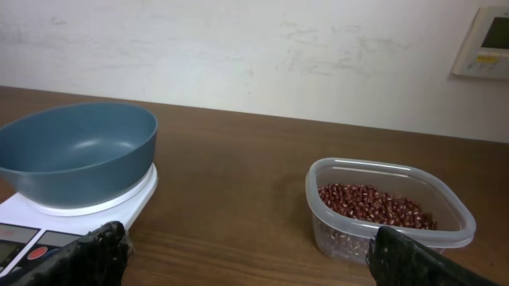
With 30 cm more along my pointing direction, would I still be short of the scale seen at (40, 227)? Answer yes or no. -> no
Q: lateral offset of the scale seen at (40, 227) from the end effector's fingertips. Answer in cm. -> 23 cm to the left
